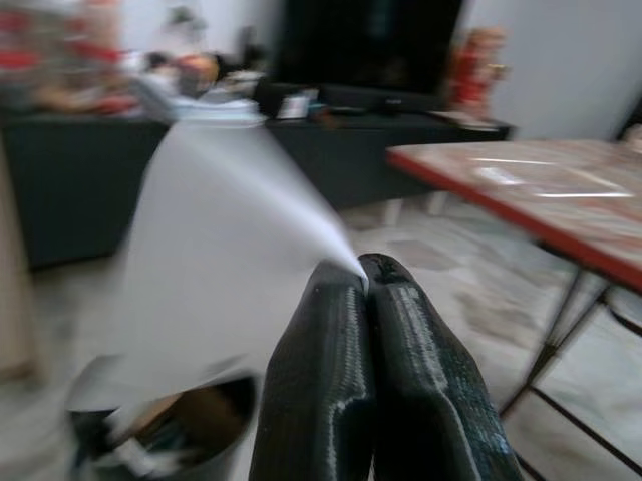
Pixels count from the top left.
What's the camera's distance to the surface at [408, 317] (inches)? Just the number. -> 2.6
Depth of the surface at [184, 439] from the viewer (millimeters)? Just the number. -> 770
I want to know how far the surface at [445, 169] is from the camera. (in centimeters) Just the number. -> 50.1
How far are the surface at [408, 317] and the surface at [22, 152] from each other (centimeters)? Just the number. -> 98.1
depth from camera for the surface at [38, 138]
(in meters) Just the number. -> 0.815
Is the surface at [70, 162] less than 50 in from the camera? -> Yes.
